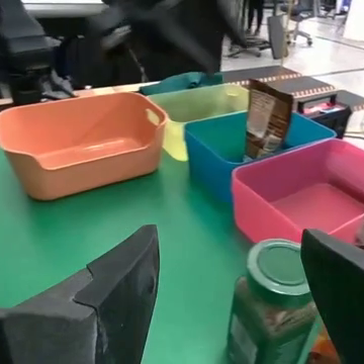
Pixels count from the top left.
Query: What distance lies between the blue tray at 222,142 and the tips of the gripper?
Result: about 395 millimeters
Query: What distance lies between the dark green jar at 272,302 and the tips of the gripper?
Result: about 97 millimeters
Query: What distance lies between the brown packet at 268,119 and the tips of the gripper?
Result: about 355 millimeters
